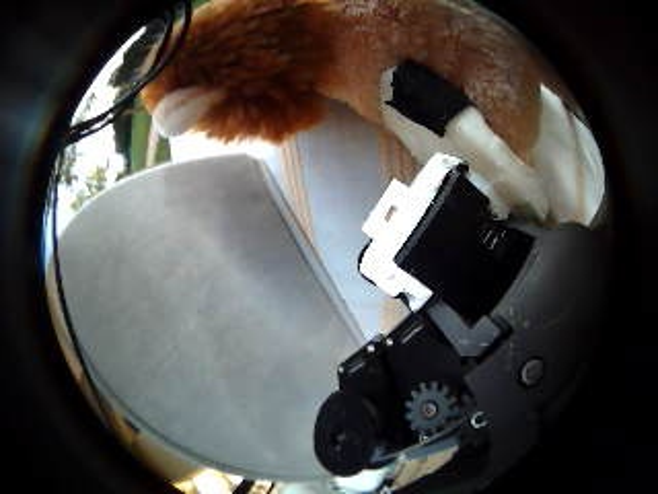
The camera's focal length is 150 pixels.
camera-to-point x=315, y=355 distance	9.3 cm
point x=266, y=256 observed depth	8.7 cm
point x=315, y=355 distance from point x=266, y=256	7.5 cm
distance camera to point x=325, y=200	9.1 cm
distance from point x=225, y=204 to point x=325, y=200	5.7 cm
